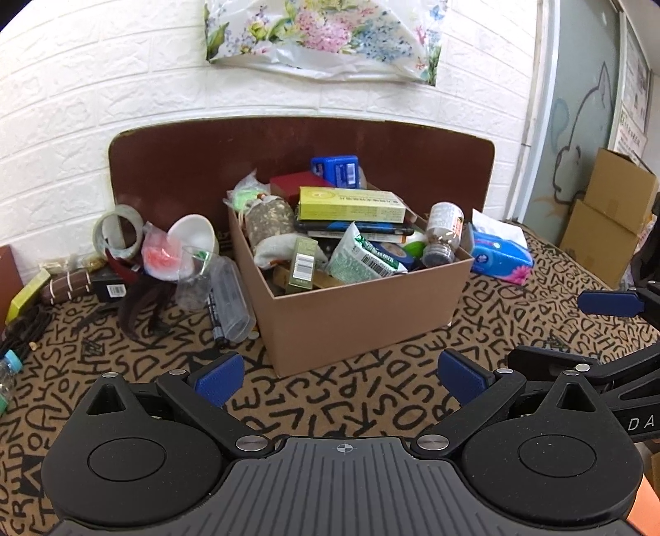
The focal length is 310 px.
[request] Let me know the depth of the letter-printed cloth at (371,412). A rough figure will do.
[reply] 12 inches
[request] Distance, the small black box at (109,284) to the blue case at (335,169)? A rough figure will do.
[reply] 15 inches
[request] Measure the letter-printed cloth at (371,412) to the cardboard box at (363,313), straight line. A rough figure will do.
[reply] 4 inches
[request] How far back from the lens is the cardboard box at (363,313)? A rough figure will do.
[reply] 13 inches
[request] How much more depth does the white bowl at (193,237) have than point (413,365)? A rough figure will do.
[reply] 5 inches
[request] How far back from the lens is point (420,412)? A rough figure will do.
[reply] 12 inches
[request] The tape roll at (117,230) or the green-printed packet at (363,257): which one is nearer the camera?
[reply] The green-printed packet
